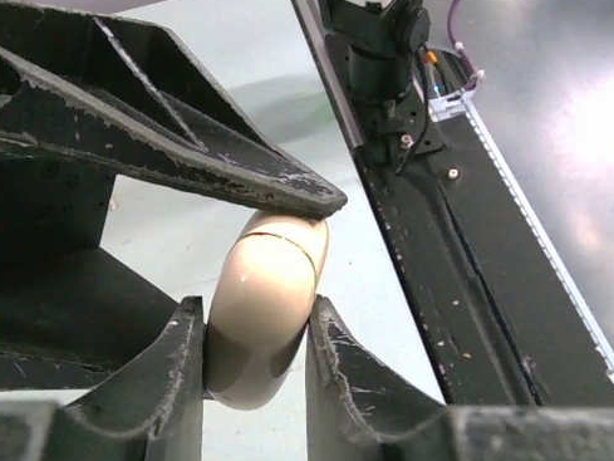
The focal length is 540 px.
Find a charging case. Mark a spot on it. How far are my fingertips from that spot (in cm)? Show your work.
Where the fingertips would meet: pixel (262, 312), depth ≈ 14.9 cm
Charging case: pixel (266, 317), depth ≈ 11.4 cm
Ahead = object depth − fingertip depth = 11.4 − 14.9 = -3.5 cm
Right of the fingertips ≈ 0.1 cm
Down from the fingertips ≈ -0.3 cm
Total distance = √(ahead² + right² + down²) = √((-3.5)² + 0.1² + (-0.3)²) = 3.5 cm
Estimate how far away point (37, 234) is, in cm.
16.4
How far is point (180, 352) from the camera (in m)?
0.097
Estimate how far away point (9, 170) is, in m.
0.146
